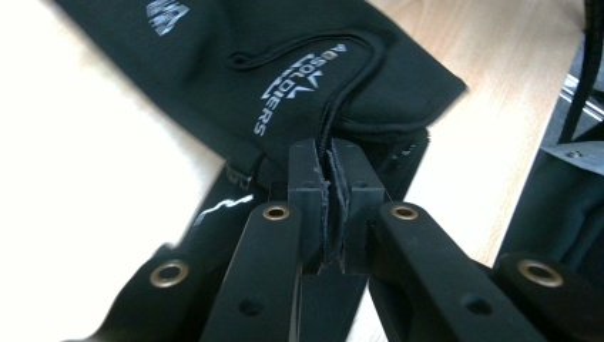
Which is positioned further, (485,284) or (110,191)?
(110,191)

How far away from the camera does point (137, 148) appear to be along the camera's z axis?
17.0cm

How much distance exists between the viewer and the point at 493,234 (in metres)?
0.18

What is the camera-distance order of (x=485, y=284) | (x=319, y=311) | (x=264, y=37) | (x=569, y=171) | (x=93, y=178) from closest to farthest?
1. (x=485, y=284)
2. (x=319, y=311)
3. (x=93, y=178)
4. (x=264, y=37)
5. (x=569, y=171)

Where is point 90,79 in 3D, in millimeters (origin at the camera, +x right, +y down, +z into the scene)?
(-123, -54, 178)

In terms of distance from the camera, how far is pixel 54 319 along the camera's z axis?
0.14 metres

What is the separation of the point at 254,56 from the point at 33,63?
127mm

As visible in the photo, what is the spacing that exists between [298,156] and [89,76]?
14.6 cm

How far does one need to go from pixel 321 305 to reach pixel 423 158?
10.5 cm

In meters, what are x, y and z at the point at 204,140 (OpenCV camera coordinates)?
(-0.054, -0.017, 0.170)

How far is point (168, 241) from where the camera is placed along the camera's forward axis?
0.16m

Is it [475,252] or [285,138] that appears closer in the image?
[285,138]

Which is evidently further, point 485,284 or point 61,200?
point 61,200

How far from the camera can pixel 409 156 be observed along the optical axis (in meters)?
0.18

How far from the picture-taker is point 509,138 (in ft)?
0.65

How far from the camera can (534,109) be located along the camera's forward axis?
0.21 meters

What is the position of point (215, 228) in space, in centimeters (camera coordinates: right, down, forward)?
(-4.3, 2.9, 15.5)

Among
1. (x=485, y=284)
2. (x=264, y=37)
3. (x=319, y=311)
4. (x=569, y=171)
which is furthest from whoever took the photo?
(x=569, y=171)

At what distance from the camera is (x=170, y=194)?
0.543 feet

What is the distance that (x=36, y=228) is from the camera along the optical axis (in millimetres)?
154

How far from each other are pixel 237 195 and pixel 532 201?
19.2 centimetres

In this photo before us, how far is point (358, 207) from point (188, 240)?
0.10 m

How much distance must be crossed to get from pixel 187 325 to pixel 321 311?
102mm
